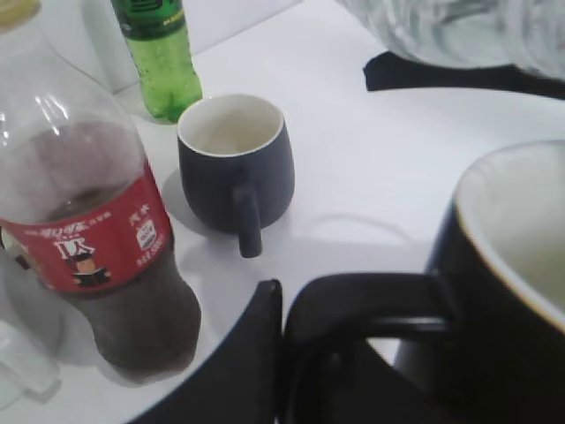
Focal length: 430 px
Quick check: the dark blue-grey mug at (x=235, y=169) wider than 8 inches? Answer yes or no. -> No.
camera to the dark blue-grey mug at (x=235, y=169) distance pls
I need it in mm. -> About 290 millimetres.
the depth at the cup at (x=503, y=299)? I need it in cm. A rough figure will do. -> About 7 centimetres.
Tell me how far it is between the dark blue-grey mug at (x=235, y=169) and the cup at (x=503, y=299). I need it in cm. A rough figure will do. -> About 24 centimetres.
